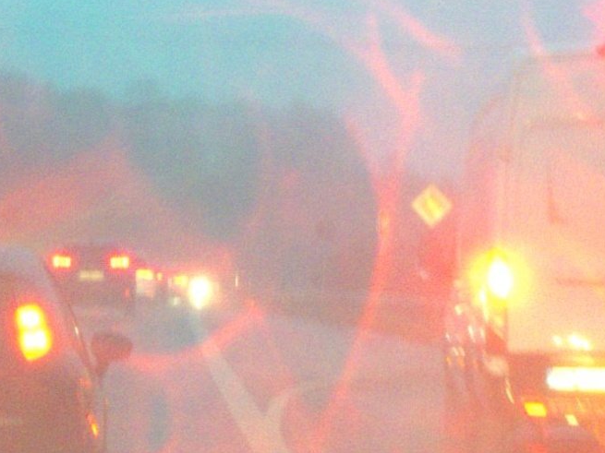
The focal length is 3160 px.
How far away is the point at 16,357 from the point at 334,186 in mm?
48680

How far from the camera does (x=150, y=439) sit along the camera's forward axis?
11053 millimetres

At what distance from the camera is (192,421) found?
11.1 metres

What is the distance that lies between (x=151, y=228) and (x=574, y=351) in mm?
42095

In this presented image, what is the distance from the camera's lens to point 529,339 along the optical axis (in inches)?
754

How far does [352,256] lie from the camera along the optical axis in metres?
59.9

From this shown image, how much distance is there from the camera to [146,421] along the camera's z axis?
11.1m

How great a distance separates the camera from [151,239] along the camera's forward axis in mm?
60710

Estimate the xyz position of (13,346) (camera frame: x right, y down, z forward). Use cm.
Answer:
(-102, 42, 1117)

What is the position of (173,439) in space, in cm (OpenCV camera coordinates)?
(-45, 74, 1102)

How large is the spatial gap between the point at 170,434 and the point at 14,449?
55cm

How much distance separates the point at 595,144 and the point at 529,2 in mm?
936

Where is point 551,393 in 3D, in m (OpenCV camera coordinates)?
(1.49, 0.99, 19.04)

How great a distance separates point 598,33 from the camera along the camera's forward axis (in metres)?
19.2

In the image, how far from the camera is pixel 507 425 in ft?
62.3

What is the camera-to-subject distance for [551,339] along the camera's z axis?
1902cm
